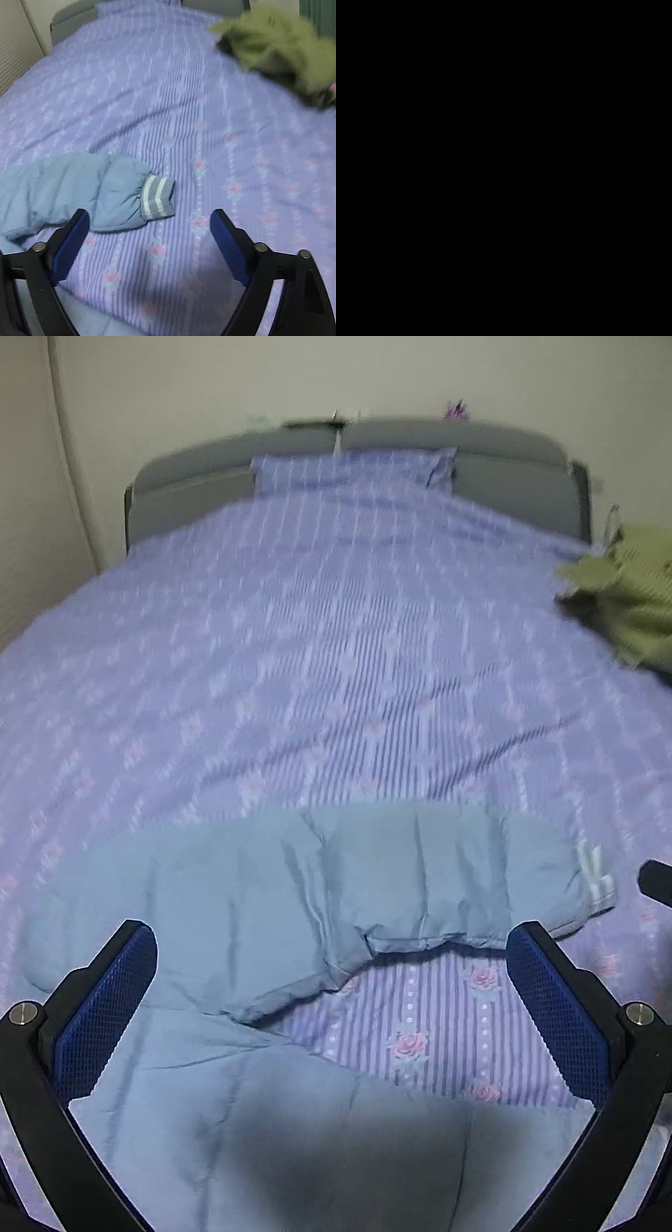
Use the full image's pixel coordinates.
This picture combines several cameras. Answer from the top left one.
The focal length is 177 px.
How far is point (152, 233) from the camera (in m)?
0.22
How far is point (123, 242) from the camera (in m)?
0.22
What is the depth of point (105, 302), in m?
0.17
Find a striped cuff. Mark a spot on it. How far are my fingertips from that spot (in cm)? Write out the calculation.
Where the fingertips would meet: at (151, 209), depth ≈ 12.9 cm
Striped cuff: at (157, 197), depth ≈ 22.7 cm
Forward = object depth - fingertip depth = 22.7 - 12.9 = 9.8 cm
Right of the fingertips ≈ 0.9 cm
Down from the fingertips ≈ 1.2 cm
Total distance = √(forward² + right² + down²) = √(9.8² + 0.9² + 1.2²) = 9.9 cm
